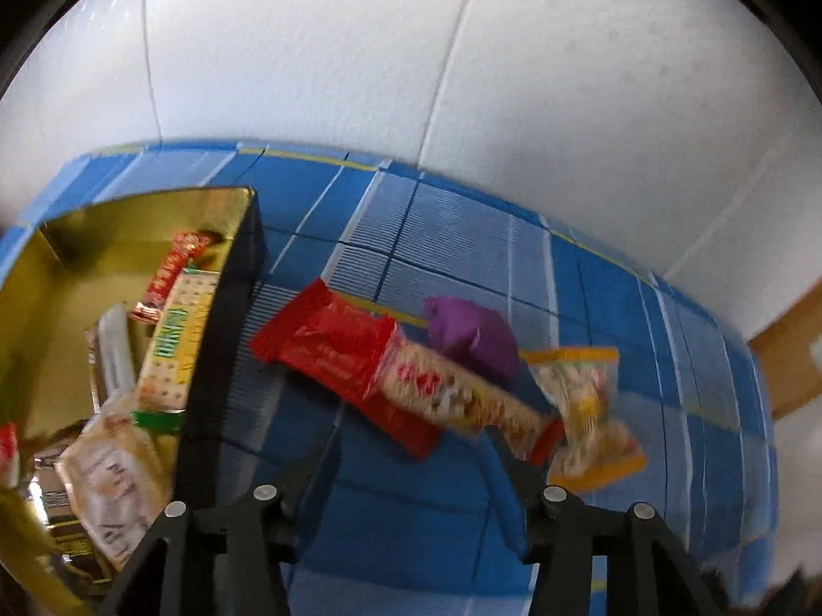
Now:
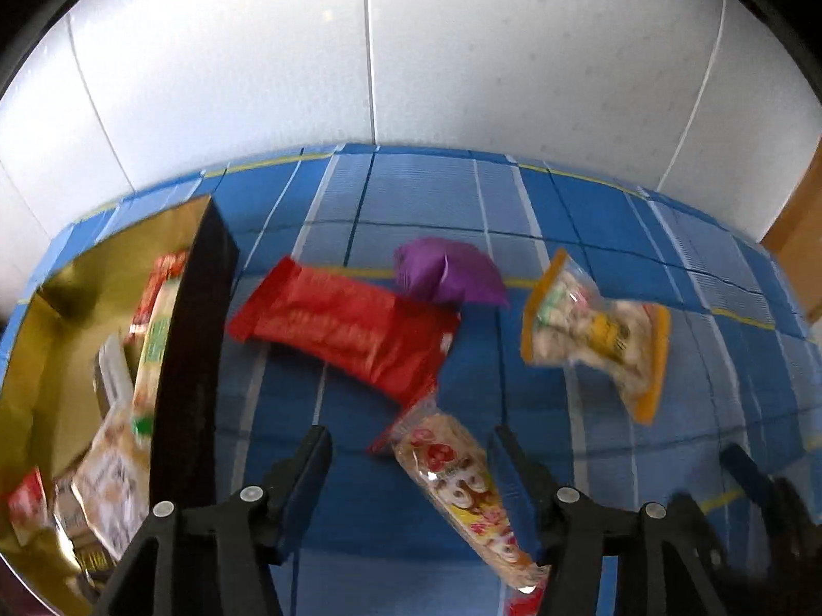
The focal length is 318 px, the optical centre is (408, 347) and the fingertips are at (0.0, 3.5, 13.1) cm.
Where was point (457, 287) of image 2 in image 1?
[482, 358]
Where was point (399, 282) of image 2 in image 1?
[431, 338]
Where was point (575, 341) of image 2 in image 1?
[566, 424]
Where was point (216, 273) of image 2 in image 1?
[245, 274]
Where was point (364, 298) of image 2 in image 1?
[392, 346]
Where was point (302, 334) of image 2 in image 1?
[328, 370]
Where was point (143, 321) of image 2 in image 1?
[155, 302]
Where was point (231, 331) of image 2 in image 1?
[251, 345]
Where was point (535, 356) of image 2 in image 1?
[529, 430]
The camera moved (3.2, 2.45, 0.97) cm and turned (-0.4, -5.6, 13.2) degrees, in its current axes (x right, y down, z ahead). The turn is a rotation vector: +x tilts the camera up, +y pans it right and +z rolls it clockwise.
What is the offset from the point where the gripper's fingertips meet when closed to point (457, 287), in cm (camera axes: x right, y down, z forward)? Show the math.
Same point in image 1: (482, 358)
Lens distortion: small
Without the rotation = (482, 358) rotated by (0.4, 5.6, -13.2) degrees = (516, 335)
Disparity in x = 516 − 457 = 59 px
Pixels from centre = 516 − 408 = 108 px
Depth = (focal length × move right − pixels from centre × move ahead) ÷ disparity = (318 × 3.2 − 108 × 0.97) ÷ 59 = (1017.6 − 104.76) ÷ 59 = 912.84 ÷ 59 = 15.5 cm
Right of the camera = (x − centre x) × depth ÷ focal length = (457 − 408) × 15.5 ÷ 318 = 2.4 cm
Down from the camera = (y − centre y) × depth ÷ focal length = (287 − 347) × 15.5 ÷ 318 = -2.9 cm
Offset = (right, down, depth) − fingertips = (2.4, -2.9, 15.5) − (0.0, 3.5, 13.1) = (2.4, -6.4, 2.4) cm
Between the fingers? no
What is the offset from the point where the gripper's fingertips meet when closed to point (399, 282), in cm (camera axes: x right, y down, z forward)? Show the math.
Same point in image 1: (431, 338)
Lens distortion: small
Without the rotation = (431, 338) rotated by (0.4, 5.6, -13.2) degrees = (459, 327)
Disparity in x = 459 − 399 = 60 px
Pixels from centre = 459 − 408 = 51 px
Depth = (focal length × move right − pixels from centre × move ahead) ÷ disparity = (318 × 3.2 − 51 × 0.97) ÷ 60 = (1017.6 − 49.47) ÷ 60 = 968.13 ÷ 60 = 16.1 cm
Right of the camera = (x − centre x) × depth ÷ focal length = (399 − 408) × 16.1 ÷ 318 = -0.5 cm
Down from the camera = (y − centre y) × depth ÷ focal length = (282 − 347) × 16.1 ÷ 318 = -3.3 cm
Offset = (right, down, depth) − fingertips = (-0.5, -3.3, 16.1) − (0.0, 3.5, 13.1) = (-0.5, -6.8, 3.0) cm
Between the fingers? no
